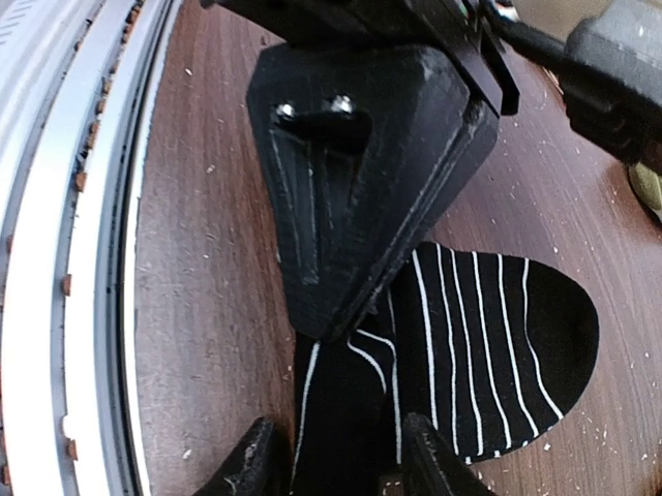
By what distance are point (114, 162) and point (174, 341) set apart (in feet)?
0.252

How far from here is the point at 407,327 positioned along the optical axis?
0.121 metres

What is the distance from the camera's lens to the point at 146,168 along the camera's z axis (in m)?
0.122

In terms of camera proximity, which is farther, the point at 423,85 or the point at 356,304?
the point at 356,304

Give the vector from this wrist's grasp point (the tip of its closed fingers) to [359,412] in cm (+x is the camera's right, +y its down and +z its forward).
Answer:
(0.6, -0.2, 0.9)

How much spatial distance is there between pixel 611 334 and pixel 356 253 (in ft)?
0.577

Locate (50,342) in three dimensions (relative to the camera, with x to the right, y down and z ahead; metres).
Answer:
(-0.095, 0.032, 0.087)

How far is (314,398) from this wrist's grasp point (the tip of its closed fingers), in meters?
0.014

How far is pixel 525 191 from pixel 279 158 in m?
0.148

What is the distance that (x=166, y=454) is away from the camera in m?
0.085

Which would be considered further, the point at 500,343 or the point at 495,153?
the point at 495,153

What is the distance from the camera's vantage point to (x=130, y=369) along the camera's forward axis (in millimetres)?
93

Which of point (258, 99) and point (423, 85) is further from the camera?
point (258, 99)

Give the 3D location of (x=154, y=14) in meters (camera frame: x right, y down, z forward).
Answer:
(-0.111, -0.141, 0.163)

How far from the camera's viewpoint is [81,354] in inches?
3.51

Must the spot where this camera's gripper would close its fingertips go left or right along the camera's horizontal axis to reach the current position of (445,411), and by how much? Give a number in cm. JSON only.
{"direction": "right", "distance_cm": 3.7}

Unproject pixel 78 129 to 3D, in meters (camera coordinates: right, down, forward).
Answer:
(-0.113, -0.051, 0.119)

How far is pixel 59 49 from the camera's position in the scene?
134 millimetres

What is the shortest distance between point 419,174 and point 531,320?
0.318 ft

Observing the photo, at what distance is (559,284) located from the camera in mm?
136

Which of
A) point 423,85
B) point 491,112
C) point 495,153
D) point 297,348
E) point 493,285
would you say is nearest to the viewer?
point 423,85

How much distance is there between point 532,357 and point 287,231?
0.359 ft

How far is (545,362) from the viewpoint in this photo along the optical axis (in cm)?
12.2

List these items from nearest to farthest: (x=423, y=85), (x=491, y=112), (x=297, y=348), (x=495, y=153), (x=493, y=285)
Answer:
(x=423, y=85) → (x=491, y=112) → (x=297, y=348) → (x=493, y=285) → (x=495, y=153)

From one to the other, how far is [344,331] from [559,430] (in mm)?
118

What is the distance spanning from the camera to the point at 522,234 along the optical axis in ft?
0.532

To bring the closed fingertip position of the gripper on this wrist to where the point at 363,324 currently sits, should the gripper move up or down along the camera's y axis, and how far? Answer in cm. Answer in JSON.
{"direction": "up", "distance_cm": 2.8}
